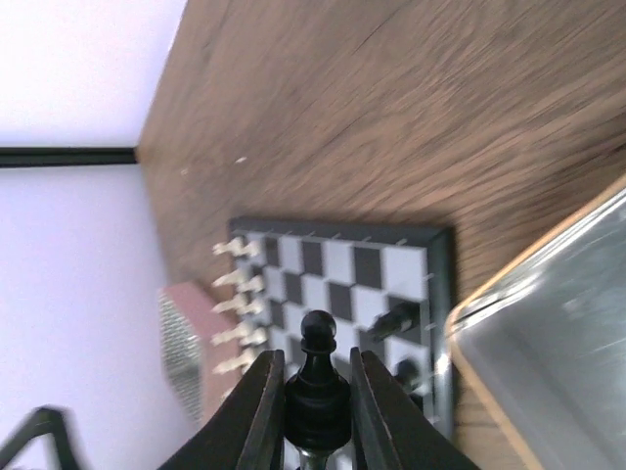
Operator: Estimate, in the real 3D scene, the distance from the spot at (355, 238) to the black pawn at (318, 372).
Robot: 191 mm.
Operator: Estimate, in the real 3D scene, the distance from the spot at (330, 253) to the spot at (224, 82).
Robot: 259 mm.
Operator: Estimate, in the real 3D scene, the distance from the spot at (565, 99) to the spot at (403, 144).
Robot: 96 mm.
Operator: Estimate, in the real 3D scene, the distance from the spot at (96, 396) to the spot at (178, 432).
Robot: 159 mm.
